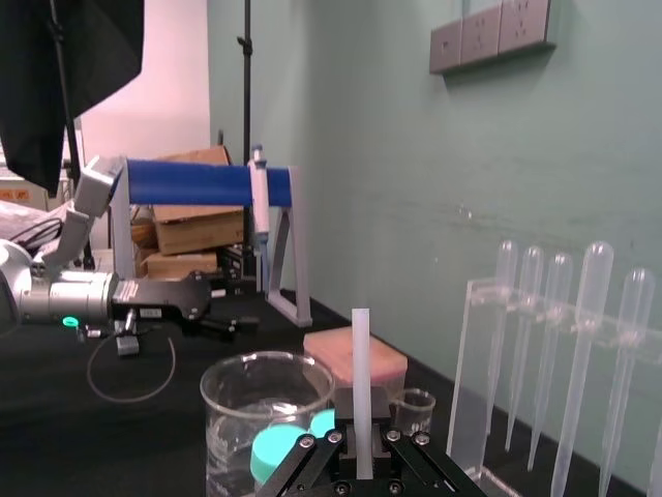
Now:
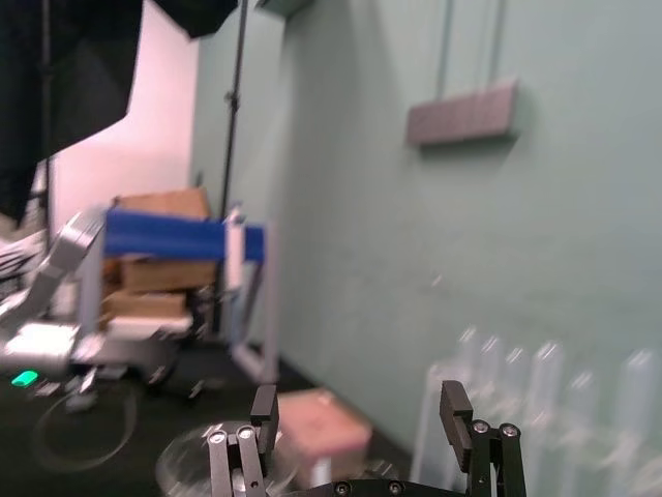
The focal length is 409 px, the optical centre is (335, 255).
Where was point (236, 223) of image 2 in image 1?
[258, 164]
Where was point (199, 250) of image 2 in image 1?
[224, 195]
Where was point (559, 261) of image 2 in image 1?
[602, 180]
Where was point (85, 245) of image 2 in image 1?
[108, 185]
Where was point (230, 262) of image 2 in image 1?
[255, 204]
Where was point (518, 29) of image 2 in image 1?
out of view
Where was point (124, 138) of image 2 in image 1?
[143, 101]
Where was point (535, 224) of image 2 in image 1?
[575, 143]
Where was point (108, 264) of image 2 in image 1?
[141, 230]
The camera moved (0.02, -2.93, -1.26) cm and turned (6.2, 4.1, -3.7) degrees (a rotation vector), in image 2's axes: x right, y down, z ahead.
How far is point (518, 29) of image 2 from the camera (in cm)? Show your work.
Same point in image 1: out of view, so can't triangulate
Depth by eye ≈ 73.7 cm
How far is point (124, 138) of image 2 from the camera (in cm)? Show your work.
Same point in image 1: (143, 101)
Lens distortion: small
With the camera's turn undone = (143, 101) rotated by (-6.2, -4.1, 3.7) degrees = (123, 132)
Parallax in y = 132 − 138 = -6 px, too small to triangulate
Depth by eye ≈ 234.3 cm
